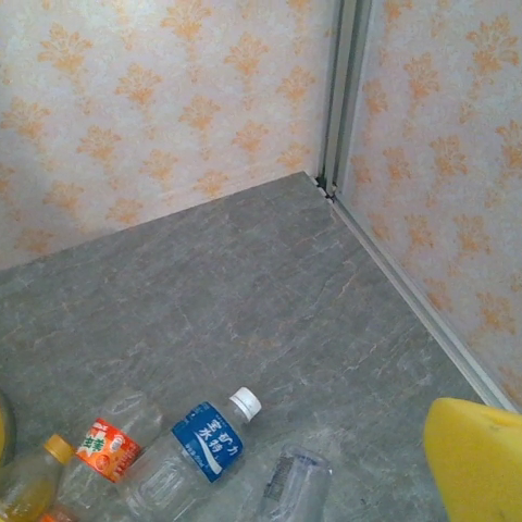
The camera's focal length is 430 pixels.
Question: If the white cap at (245,399) slid into the orange-label bottle at (107,448), which way would the orange-label bottle at (107,448) get knocked from the camera's view, right or left?
Answer: left

Question: If you number the objects in this photo along a horizontal line so that the white cap at (245,399) gets a larger number than the orange-label bottle at (107,448), do you start counting from the left or right?
Answer: left

